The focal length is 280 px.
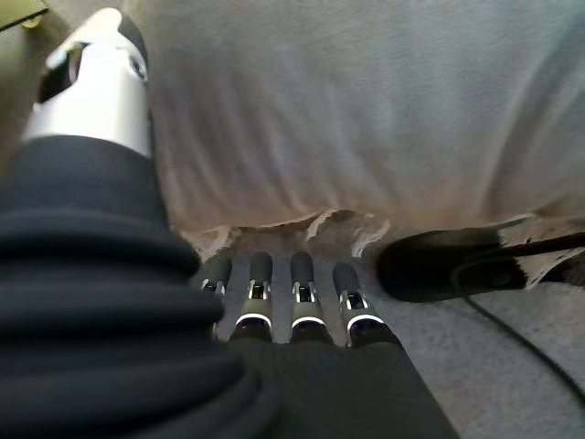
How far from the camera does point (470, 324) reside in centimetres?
19.6

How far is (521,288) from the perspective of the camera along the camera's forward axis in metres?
0.20

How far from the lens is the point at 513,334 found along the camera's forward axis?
0.631ft

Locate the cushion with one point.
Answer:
[366, 110]

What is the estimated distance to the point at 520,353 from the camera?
0.624 ft
